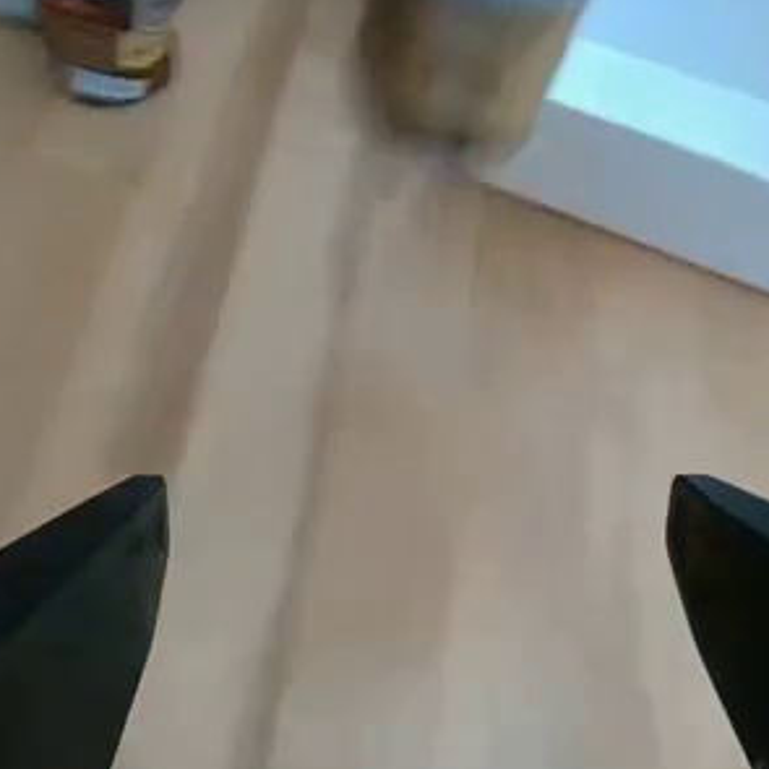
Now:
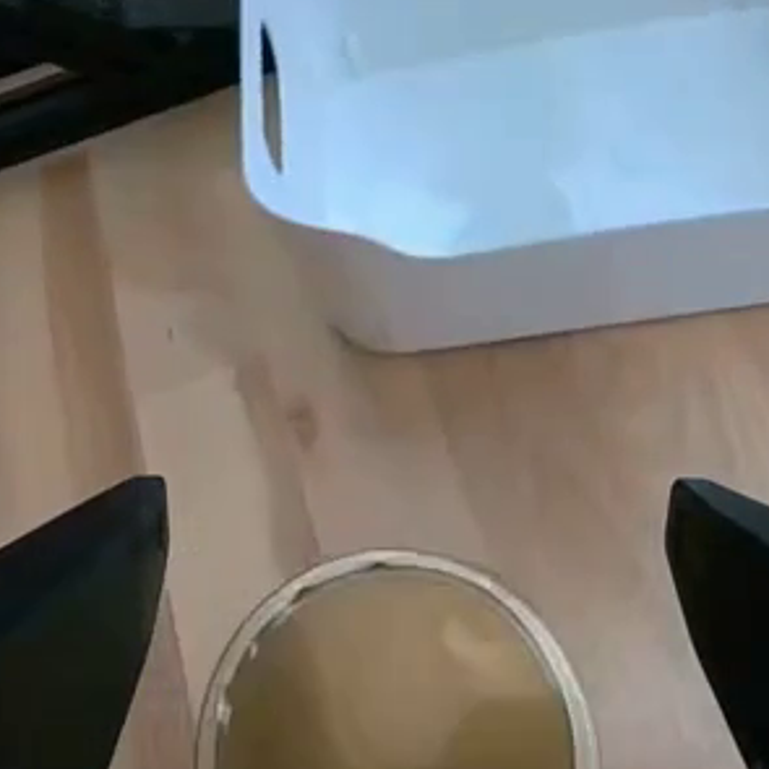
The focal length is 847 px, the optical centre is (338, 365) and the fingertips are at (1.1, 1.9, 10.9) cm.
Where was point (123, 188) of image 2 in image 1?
[337, 0]
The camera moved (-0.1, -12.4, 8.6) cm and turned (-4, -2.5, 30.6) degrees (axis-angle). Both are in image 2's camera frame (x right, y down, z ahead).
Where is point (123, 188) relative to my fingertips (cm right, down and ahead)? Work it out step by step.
Same point in image 1: (337, 0)
Lens distortion: small
Corrected for the turn = (337, 0) rotated by (4, 2.5, -30.6) degrees = (166, -24)
Disparity in y = -24 - 188 = -212 px
Pixels from centre = -24 - 365 = -389 px
Depth = (focal length * move down - pixels from centre * move ahead) / disparity = (847 * (-12.4) - (-389) * 8.6) / (-212) = (-10502.8 - (-3345.4)) / (-212) = -7157.4 / (-212) = 33.8 cm
Right of the camera = (x - centre x) * depth / focal length = (123 - 338) * 33.8 / 847 = -8.6 cm
Down from the camera = (y - centre y) * depth / focal length = (188 - 365) * 33.8 / 847 = -7.1 cm
Offset = (right, down, depth) - fingertips = (-8.6, -7.1, 33.8) - (1.1, 1.9, 10.9) = (-9.7, -9.0, 22.9) cm
If I closed now, would that point be between the fingertips? no
